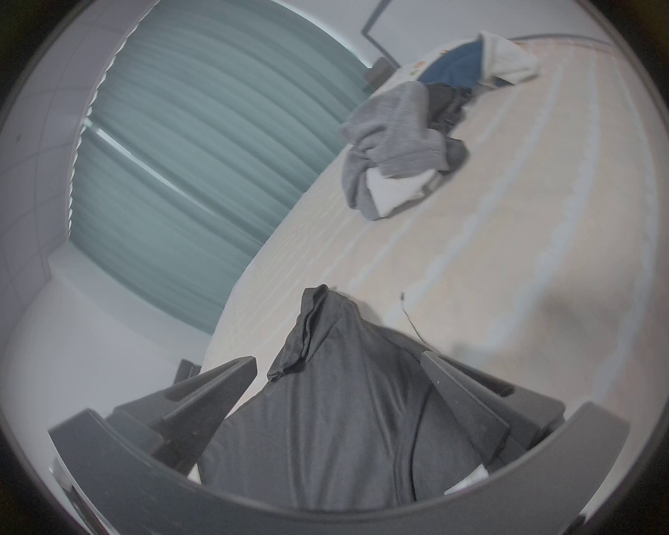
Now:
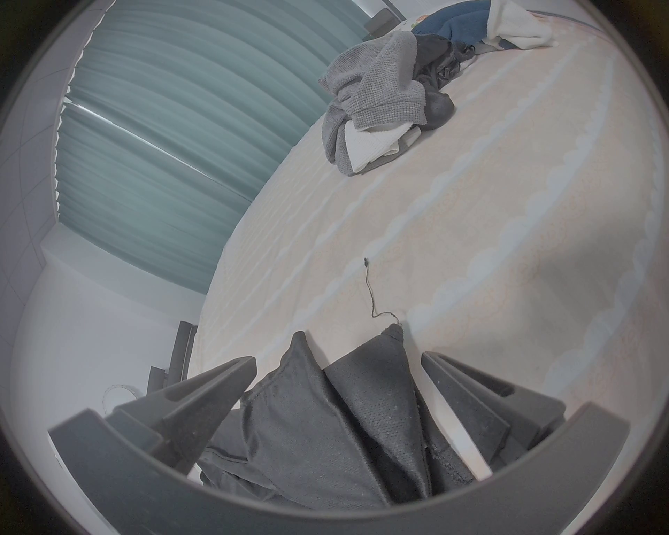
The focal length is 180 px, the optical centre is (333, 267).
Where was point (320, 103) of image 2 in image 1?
[327, 152]
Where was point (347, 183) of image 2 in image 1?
[373, 227]
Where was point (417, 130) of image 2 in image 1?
[438, 175]
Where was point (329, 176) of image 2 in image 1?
[351, 221]
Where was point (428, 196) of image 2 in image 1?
[462, 237]
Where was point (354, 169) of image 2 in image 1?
[381, 214]
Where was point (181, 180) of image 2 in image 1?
[193, 220]
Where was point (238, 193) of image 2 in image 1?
[249, 237]
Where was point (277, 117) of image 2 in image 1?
[287, 165]
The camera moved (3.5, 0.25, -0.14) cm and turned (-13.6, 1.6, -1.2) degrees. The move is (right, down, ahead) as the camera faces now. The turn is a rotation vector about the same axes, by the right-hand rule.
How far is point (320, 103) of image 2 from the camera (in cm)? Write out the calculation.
Match in image 1: (327, 152)
Lens distortion: too large to triangulate
Depth by eye ≈ 98.2 cm
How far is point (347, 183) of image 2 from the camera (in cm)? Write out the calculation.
Match in image 1: (373, 227)
Lens distortion: small
Corrected for the turn = (373, 227) rotated by (13.6, -1.6, 1.2) degrees = (372, 180)
Parallax in x = 372 − 347 = 25 px
Pixels from centre = 372 − 333 = 39 px
Depth = (focal length × move right − pixels from centre × move ahead) / parallax = (180 × 3.5 − 39 × (-0.14)) / 25 = (630 − (-5.46)) / 25 = 635.46 / 25 = 25.4 cm
